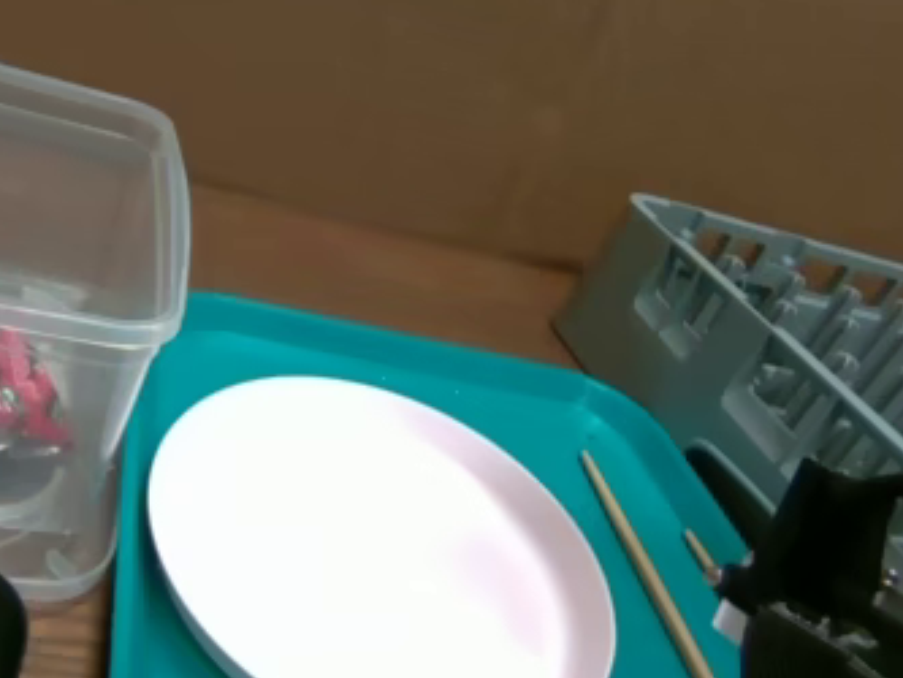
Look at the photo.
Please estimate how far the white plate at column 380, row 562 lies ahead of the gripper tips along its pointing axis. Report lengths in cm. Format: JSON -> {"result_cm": 20.1}
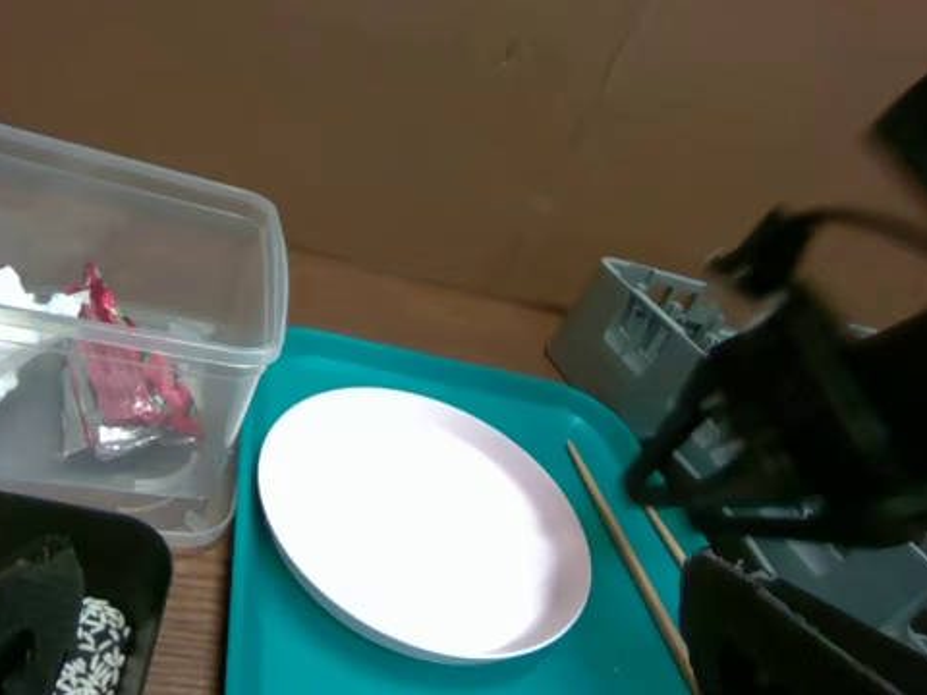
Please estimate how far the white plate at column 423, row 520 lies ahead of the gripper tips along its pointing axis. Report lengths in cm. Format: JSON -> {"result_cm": 20.1}
